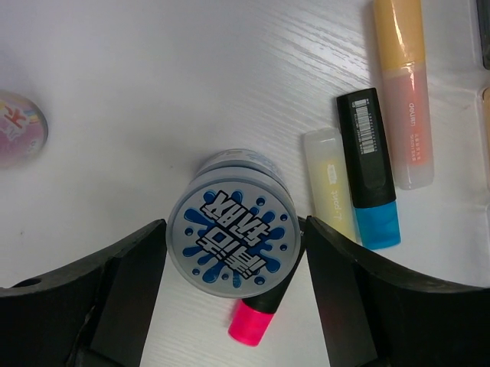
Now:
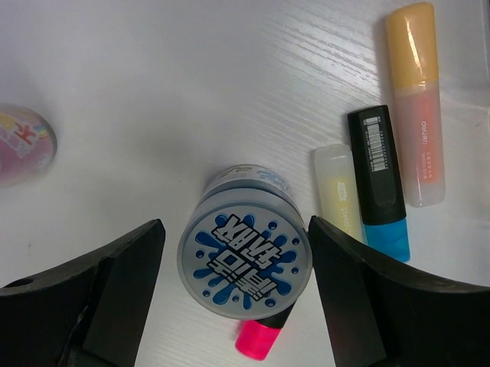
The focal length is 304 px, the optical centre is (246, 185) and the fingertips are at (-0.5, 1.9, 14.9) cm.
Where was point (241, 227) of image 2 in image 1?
[229, 203]
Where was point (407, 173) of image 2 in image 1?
[396, 155]
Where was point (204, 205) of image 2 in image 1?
[193, 183]
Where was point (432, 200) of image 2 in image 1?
[422, 183]
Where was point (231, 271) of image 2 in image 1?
[220, 249]
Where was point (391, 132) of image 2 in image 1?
[380, 115]
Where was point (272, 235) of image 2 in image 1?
[261, 212]
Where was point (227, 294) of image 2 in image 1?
[216, 272]
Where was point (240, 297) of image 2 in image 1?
[230, 275]
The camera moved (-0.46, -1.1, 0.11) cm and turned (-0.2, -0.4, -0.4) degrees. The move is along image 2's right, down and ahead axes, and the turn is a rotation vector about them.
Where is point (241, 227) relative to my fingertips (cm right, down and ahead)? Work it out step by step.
Match in image 1: (229, 203)
Lens distortion: small
Without the rotation = (229, 203) rotated by (0.2, 0.4, 0.4) degrees = (231, 202)
Parallax in y = 202 − 227 = -25 px
Pixels from centre = 202 − 185 = 17 px
Depth = (focal length × move down − pixels from centre × move ahead) / parallax = (304 × (-1.1) − 17 × 0.11) / (-25) = (-334.4 − 1.87) / (-25) = -336.27 / (-25) = 13.5 cm
Right of the camera = (x − centre x) × depth / focal length = (241 − 246) × 13.5 / 304 = -0.2 cm
Down from the camera = (y − centre y) × depth / focal length = (227 − 185) × 13.5 / 304 = 1.9 cm
Offset = (right, down, depth) − fingertips = (-0.2, 1.9, 13.5) − (-0.5, 1.9, 14.9) = (0.3, 0.0, -1.4) cm
If I closed now, would that point be between the fingertips? maybe
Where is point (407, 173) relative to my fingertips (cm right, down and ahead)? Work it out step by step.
Match in image 1: (396, 155)
Lens distortion: small
Without the rotation = (396, 155) rotated by (0.2, 0.4, 0.4) degrees = (399, 155)
Parallax in y = 155 − 173 = -18 px
Pixels from centre = 155 − 185 = -30 px
Depth = (focal length × move down − pixels from centre × move ahead) / parallax = (304 × (-1.1) − (-30) × 0.11) / (-18) = (-334.4 − (-3.3)) / (-18) = -331.1 / (-18) = 18.4 cm
Right of the camera ≈ 9.9 cm
Down from the camera ≈ -0.8 cm
Offset = (right, down, depth) − fingertips = (9.9, -0.8, 18.4) − (-0.5, 1.9, 14.9) = (10.4, -2.7, 3.5) cm
If I closed now, would that point be between the fingertips? no
